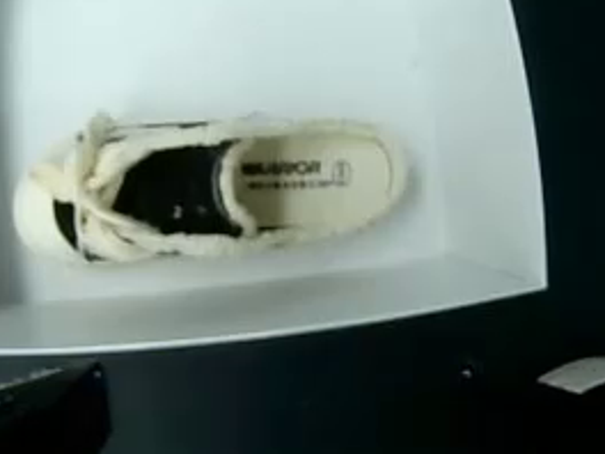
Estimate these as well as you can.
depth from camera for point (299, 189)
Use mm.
318 mm.

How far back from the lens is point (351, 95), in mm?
340 mm.

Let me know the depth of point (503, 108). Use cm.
23 cm.

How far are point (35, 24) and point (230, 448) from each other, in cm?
37 cm.

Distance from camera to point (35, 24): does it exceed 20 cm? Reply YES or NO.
YES.

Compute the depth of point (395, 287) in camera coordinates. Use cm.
27 cm.

